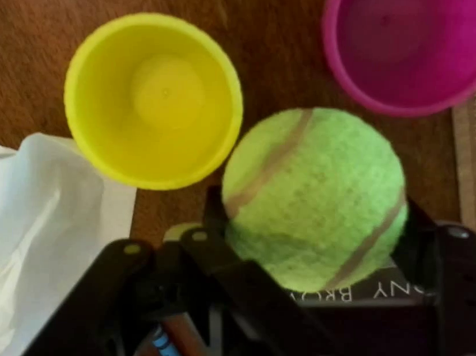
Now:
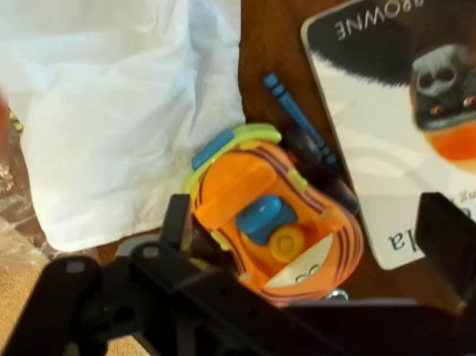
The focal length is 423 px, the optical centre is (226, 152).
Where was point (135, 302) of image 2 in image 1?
on the gripper
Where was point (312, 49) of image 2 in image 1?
hidden
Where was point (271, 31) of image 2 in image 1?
hidden
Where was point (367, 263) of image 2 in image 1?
out of view
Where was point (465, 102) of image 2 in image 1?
out of view
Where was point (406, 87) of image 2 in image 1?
out of view
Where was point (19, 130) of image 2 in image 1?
out of view
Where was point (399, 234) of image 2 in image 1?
out of view
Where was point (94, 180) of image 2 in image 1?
out of view
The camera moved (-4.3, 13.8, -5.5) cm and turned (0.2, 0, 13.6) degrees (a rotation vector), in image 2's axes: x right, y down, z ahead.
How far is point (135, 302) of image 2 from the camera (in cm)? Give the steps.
Same point in image 1: it moves with the camera, so can't triangulate
Depth by eye ≈ 11.3 cm
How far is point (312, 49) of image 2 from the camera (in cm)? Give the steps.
Same point in image 1: hidden, so can't triangulate
Depth by eye ≈ 25.2 cm
